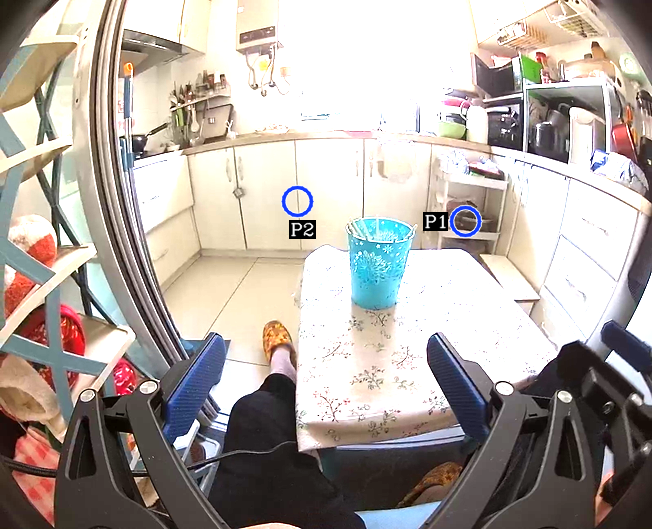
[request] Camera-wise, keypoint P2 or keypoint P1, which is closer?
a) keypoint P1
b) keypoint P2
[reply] a
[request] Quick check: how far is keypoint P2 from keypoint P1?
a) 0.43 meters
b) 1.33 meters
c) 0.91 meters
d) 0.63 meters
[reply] c
